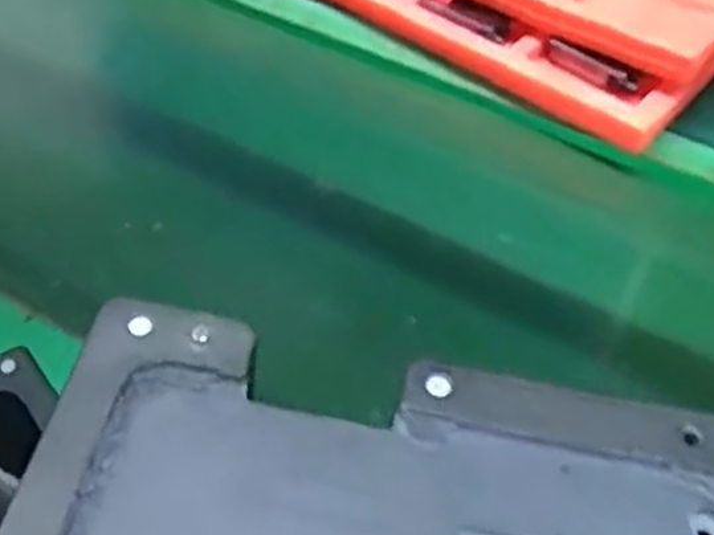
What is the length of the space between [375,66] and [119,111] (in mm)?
209

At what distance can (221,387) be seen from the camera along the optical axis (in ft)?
0.835

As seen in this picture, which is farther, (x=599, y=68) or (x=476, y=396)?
(x=599, y=68)

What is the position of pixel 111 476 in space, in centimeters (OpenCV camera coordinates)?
(-6.0, 5.1, 23.3)

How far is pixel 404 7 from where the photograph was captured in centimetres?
81.4

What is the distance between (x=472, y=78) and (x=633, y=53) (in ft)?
0.405

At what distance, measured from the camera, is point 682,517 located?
0.247 m

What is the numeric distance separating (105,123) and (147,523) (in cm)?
51.9

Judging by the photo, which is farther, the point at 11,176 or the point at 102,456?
the point at 11,176

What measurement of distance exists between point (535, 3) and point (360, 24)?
0.146m

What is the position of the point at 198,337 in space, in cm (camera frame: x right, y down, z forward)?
(-4.3, 1.9, 25.6)

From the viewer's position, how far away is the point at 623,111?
2.402 feet

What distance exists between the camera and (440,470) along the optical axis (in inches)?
9.75

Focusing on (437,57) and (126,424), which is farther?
(437,57)

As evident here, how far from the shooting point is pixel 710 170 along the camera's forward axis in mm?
729

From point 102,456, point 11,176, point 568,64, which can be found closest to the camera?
point 102,456

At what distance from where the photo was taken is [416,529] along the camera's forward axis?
235mm

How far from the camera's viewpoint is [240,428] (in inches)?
9.75

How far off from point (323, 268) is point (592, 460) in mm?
432

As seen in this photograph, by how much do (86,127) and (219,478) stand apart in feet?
1.694

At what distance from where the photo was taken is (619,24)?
756mm

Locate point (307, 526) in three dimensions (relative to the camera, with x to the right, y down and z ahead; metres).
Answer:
(-0.012, 0.061, 0.230)

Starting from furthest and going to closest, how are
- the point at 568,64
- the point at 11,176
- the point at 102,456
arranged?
the point at 568,64, the point at 11,176, the point at 102,456
